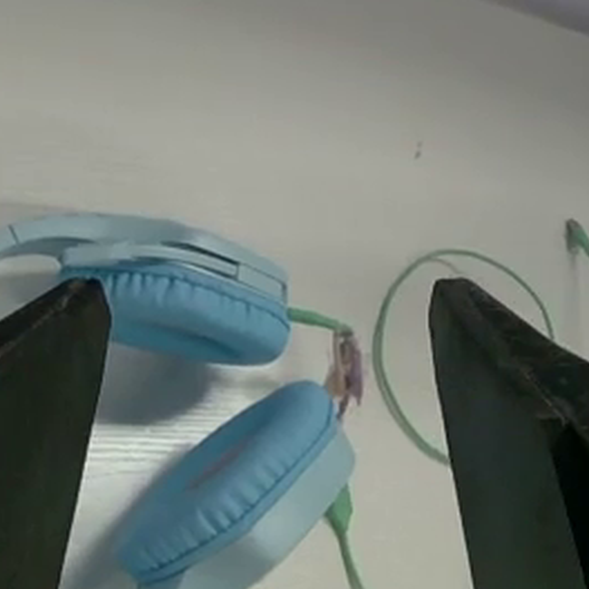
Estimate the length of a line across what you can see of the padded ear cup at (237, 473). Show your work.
Actual size ~ 11.2 cm
Endpoints: (129, 574), (324, 394)
Size in the image = sqrt((324 - 129)**2 + (574 - 394)**2) = 265 px
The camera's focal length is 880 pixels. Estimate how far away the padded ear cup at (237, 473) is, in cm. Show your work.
Distance from the camera = focal length * actual size / size in the image = 880 * 11.2 / 265 = 37.2 cm
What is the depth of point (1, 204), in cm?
46.0
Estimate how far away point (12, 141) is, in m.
0.480
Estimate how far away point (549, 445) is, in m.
0.079
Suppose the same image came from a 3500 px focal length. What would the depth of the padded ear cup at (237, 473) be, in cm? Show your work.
Distance from the camera = focal length * actual size / size in the image = 3500 * 11.2 / 265 = 147.9 cm
